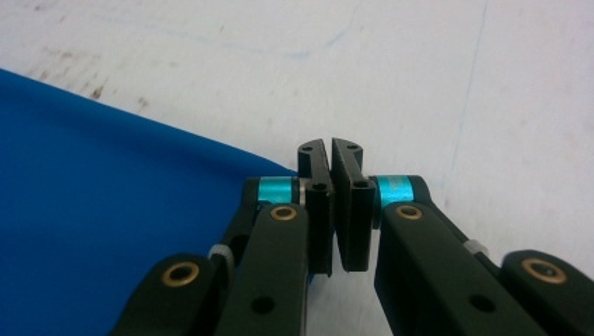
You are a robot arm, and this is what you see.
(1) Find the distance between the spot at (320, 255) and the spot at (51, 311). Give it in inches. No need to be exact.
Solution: Estimated: 4 inches.
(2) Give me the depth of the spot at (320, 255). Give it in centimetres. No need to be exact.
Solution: Roughly 9 centimetres.
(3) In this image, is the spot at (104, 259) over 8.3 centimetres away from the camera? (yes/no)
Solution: Yes
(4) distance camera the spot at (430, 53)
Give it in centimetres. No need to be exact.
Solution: Close to 16 centimetres.
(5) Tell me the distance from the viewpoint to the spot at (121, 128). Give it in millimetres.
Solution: That's 149 millimetres.
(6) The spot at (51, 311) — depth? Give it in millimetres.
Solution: That's 109 millimetres.
